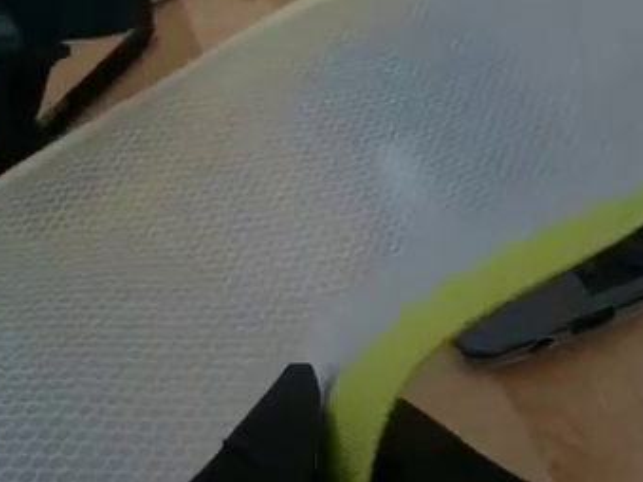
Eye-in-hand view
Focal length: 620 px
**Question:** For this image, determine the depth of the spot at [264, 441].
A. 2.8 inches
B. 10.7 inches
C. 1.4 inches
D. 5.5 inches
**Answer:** A. 2.8 inches

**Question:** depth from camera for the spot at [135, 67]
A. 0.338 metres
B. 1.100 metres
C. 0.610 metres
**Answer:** A. 0.338 metres

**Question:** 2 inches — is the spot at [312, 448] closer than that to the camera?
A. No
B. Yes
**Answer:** A. No

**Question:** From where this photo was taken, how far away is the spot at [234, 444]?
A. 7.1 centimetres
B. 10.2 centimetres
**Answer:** A. 7.1 centimetres

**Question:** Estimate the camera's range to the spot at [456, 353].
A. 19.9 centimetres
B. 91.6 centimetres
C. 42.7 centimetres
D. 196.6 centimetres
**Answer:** A. 19.9 centimetres

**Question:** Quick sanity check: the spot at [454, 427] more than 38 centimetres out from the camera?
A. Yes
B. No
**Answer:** B. No

